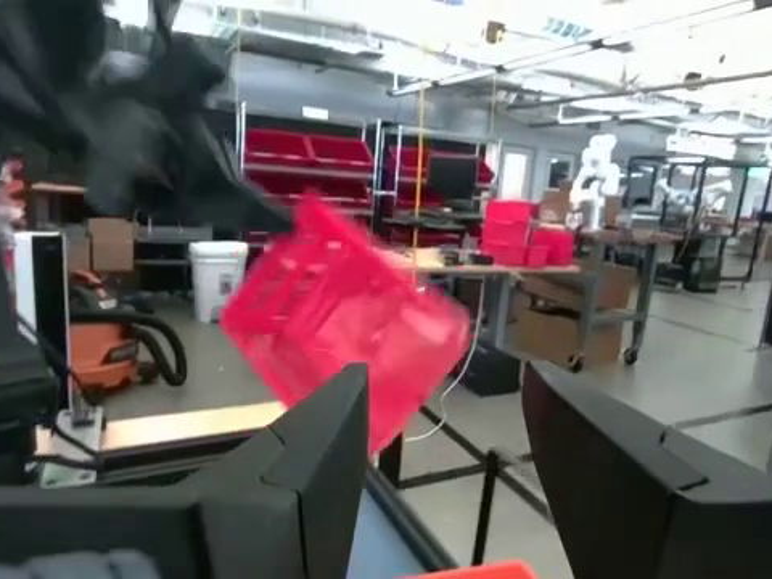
Along the approach axis only, how far from the fingertips to the red basket at x=330, y=307 in centimeters?
=> Roughly 23.4 cm ahead of the tips.
The red basket at x=330, y=307 sits on which side of the fingers, left or right?
=> That's left.
